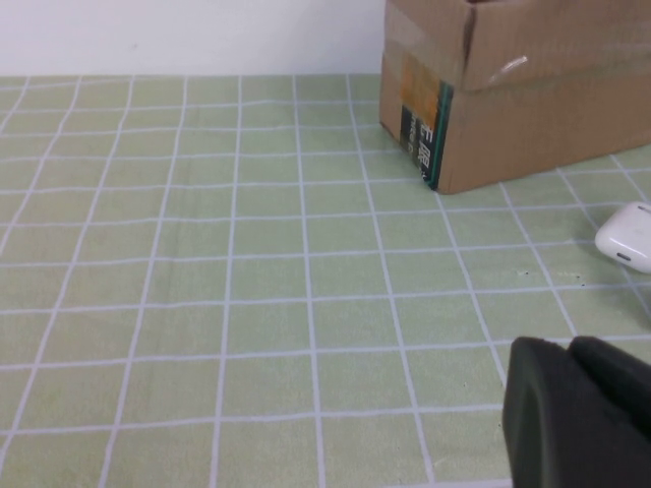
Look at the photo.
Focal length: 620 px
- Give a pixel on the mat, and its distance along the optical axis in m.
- (255, 306), 0.363 metres
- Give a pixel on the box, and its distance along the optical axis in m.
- (509, 92), 0.404 metres
